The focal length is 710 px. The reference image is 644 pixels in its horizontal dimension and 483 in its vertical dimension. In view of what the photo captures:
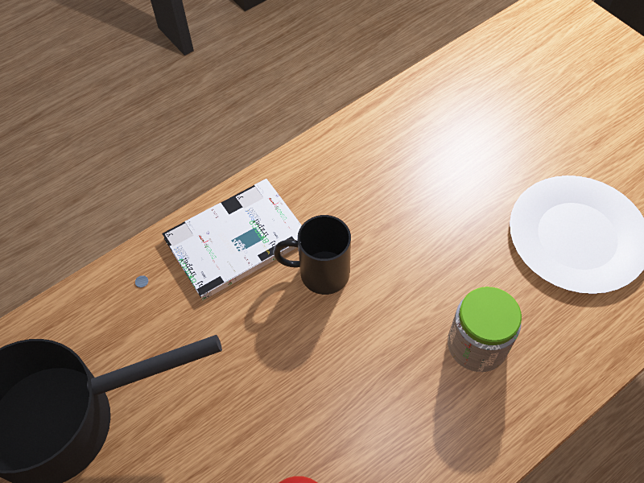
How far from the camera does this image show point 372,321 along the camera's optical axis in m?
1.028

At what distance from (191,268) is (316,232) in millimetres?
197

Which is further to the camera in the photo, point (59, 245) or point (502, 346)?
point (59, 245)

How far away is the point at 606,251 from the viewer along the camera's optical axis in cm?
107.6

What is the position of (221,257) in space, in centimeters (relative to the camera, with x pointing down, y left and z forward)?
(2.4, 15.1, 106.9)

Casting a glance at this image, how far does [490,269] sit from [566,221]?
149 mm

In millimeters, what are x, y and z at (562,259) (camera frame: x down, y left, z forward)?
(27, -361, 1070)

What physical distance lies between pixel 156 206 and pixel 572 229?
4.544 feet

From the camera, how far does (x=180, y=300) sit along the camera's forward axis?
105.1 centimetres

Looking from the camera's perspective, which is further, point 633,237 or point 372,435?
point 633,237

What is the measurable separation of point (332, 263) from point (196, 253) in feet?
0.746

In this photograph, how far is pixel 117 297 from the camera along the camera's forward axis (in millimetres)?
1056

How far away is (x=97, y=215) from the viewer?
2.144m

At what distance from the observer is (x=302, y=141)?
1.200 meters

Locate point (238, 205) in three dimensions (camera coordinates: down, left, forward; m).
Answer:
(-0.056, 0.131, 1.117)

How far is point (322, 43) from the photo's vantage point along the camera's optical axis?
8.187ft

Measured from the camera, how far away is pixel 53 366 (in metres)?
0.992

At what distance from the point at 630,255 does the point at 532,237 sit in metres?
0.144

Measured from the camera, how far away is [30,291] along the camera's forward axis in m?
2.016

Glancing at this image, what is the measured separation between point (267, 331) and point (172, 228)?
22.6cm

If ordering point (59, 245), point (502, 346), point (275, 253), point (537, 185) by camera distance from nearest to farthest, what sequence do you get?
1. point (502, 346)
2. point (275, 253)
3. point (537, 185)
4. point (59, 245)

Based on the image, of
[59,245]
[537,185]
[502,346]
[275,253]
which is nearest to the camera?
[502,346]
